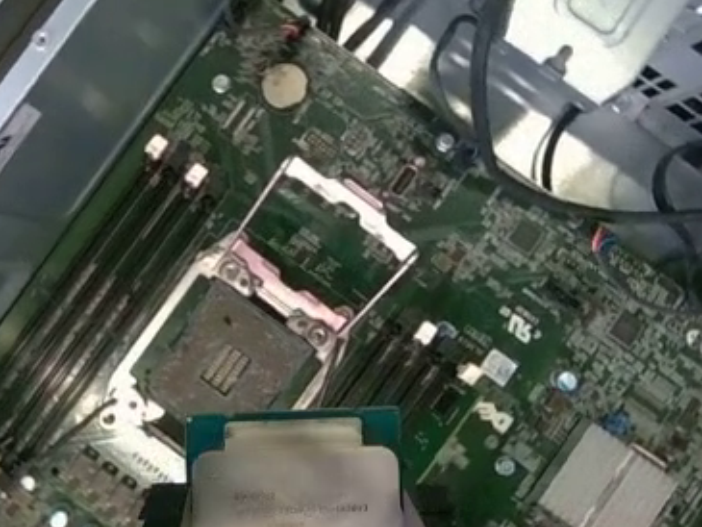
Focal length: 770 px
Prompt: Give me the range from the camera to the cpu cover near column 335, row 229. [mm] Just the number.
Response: 333

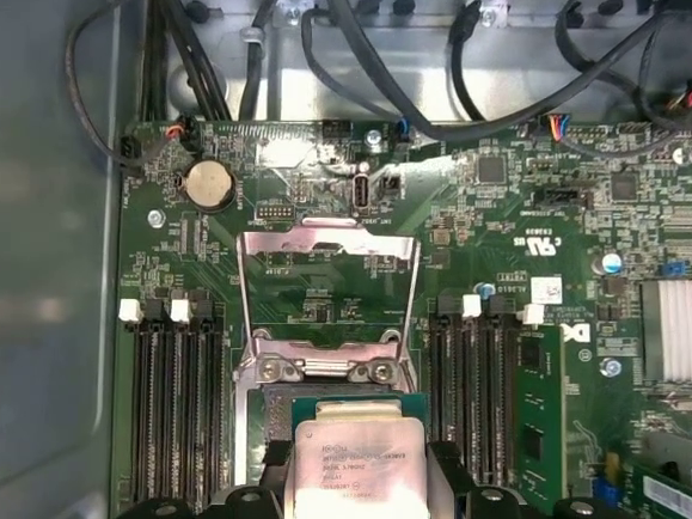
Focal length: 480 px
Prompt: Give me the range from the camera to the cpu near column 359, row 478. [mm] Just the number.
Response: 151

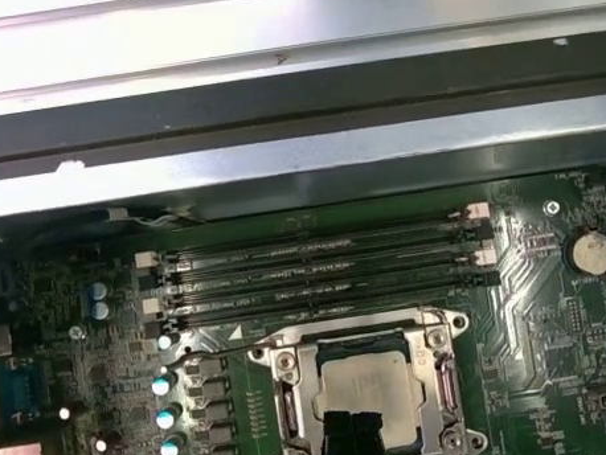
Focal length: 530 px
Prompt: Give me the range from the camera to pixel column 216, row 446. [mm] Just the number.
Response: 238

